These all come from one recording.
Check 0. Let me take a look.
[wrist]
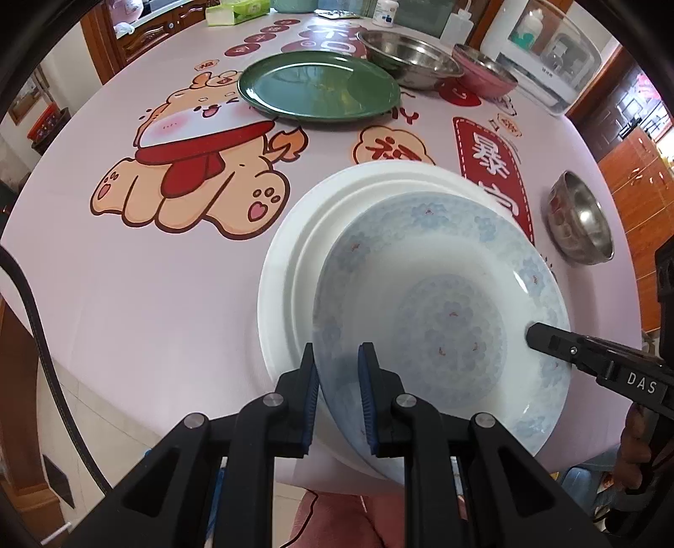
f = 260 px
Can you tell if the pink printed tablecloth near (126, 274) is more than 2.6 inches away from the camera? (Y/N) Y
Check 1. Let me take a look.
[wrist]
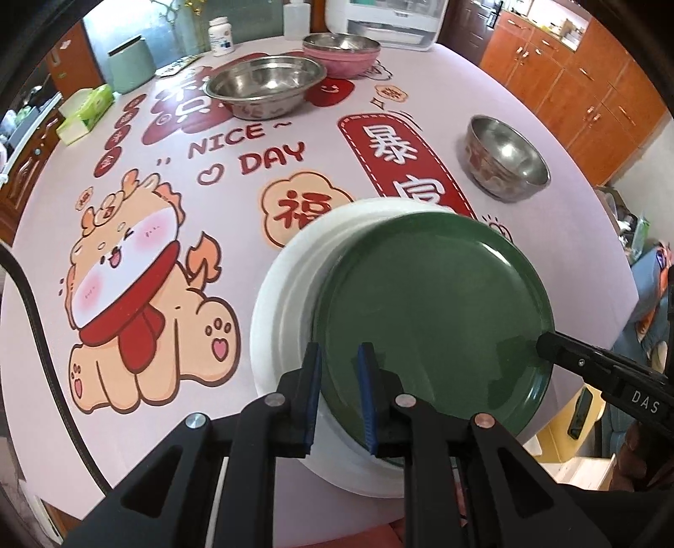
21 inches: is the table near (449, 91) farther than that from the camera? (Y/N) N
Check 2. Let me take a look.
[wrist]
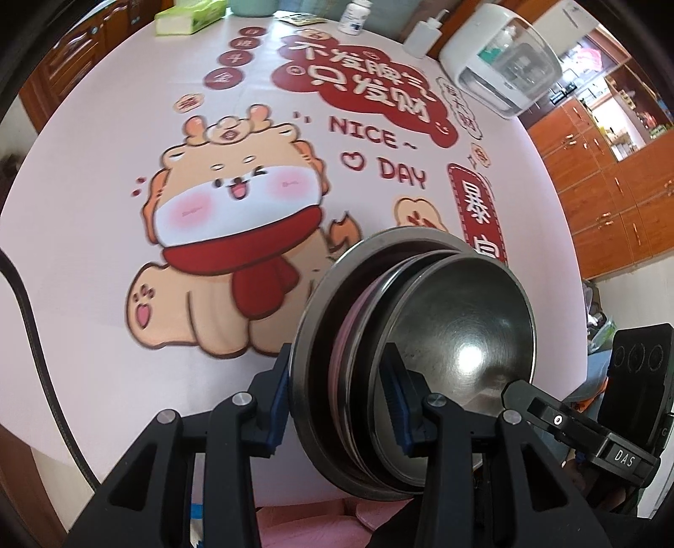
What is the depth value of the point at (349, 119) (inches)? Close to 11.1 inches.
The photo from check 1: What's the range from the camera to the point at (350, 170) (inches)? About 9.3 inches.
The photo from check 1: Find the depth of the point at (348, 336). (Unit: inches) Its depth is about 5.6 inches.
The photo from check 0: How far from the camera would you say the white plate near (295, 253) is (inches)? Estimated at 5.9 inches.
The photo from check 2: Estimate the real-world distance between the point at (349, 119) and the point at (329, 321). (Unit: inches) approx 11.4 inches
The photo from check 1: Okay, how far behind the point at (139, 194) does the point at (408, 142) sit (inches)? Around 1.9 inches deeper.
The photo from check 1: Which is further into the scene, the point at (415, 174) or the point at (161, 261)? the point at (415, 174)
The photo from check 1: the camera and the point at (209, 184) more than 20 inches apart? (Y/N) N
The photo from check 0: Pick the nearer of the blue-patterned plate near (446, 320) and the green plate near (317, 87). the blue-patterned plate
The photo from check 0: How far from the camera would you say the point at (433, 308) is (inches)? Roughly 5.9 inches from the viewpoint.
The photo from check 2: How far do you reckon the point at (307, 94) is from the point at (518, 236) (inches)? Roughly 15.5 inches in a straight line.
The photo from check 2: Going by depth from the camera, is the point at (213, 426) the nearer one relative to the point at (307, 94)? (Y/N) Y
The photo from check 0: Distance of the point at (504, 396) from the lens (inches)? Looks like 5.4 inches.
